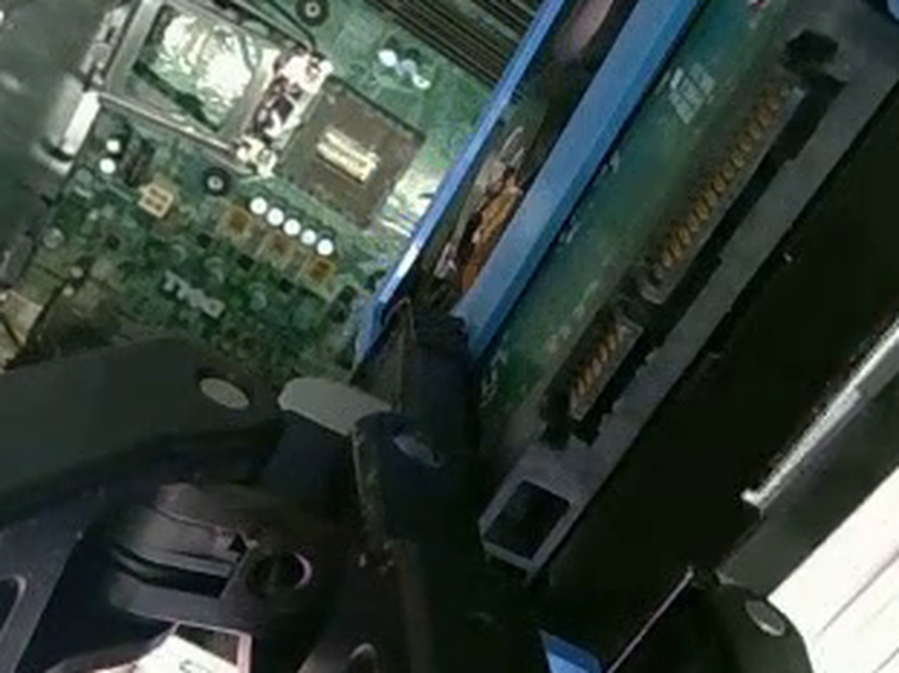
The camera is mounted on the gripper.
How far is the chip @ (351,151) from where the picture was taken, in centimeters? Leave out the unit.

43

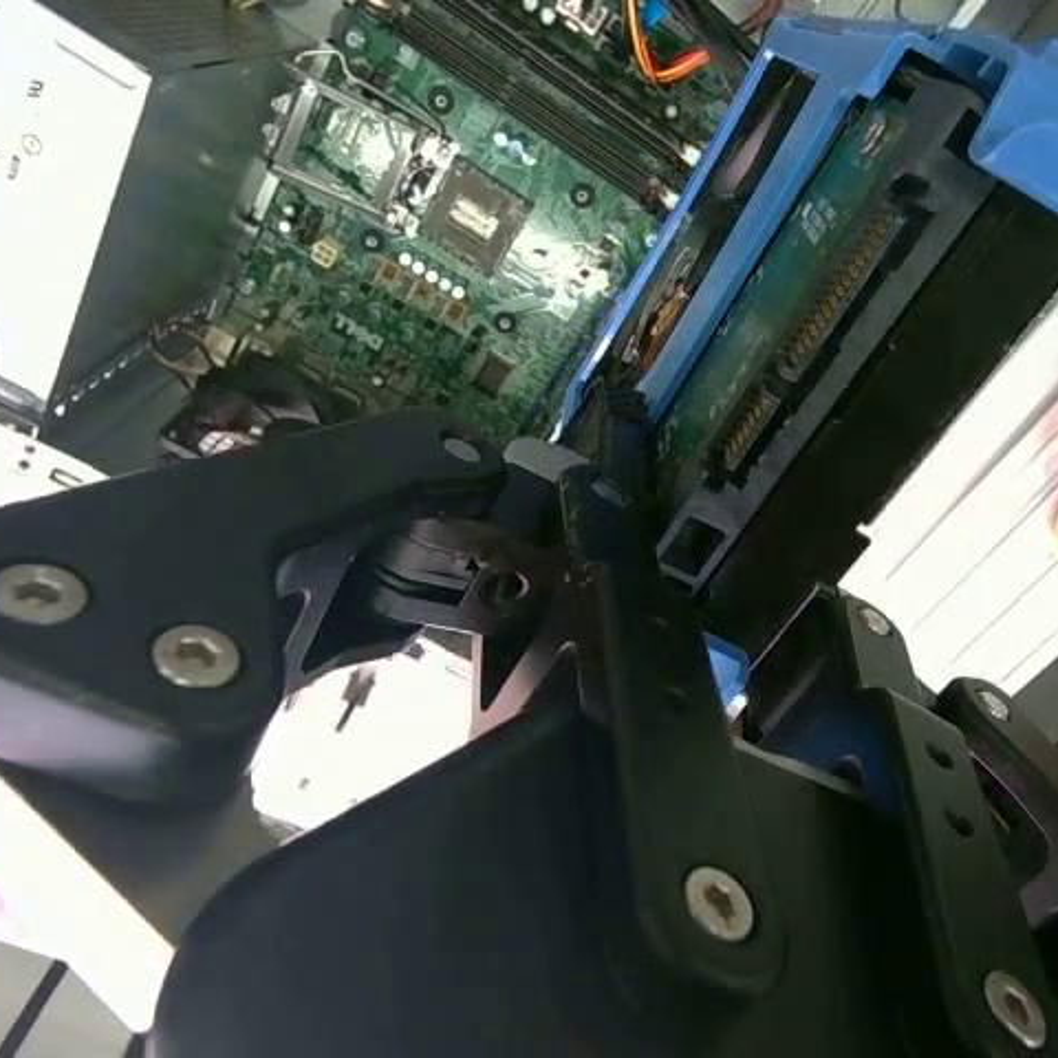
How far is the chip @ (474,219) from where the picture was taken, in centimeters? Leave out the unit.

42

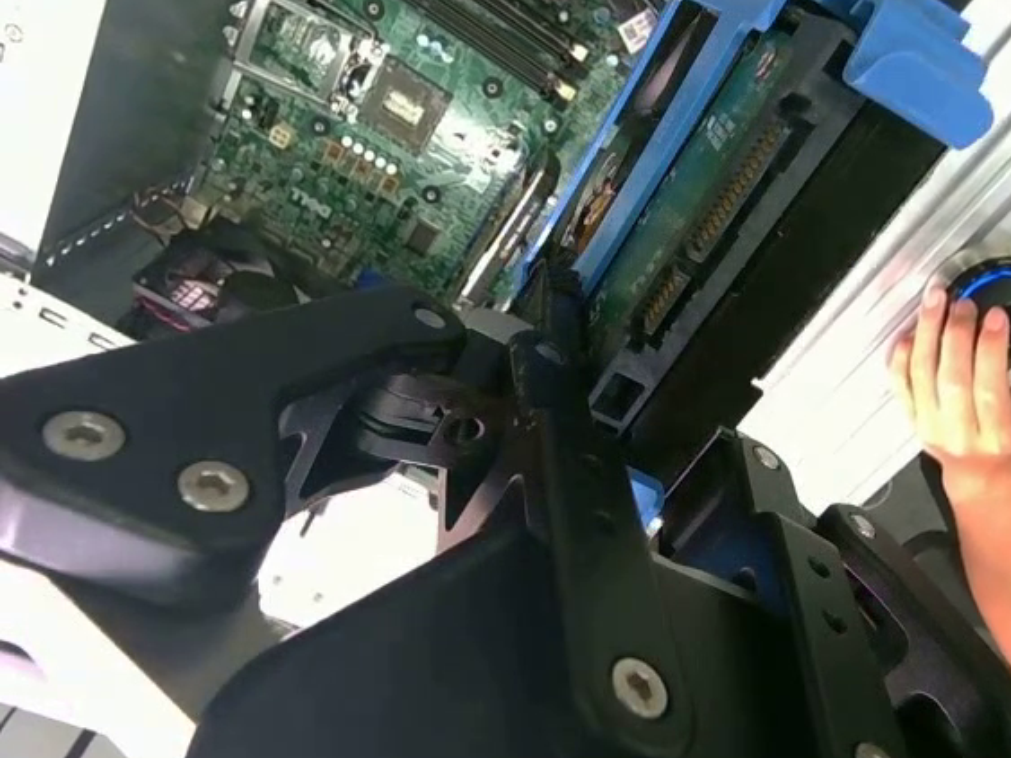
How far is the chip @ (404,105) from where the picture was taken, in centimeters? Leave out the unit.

41

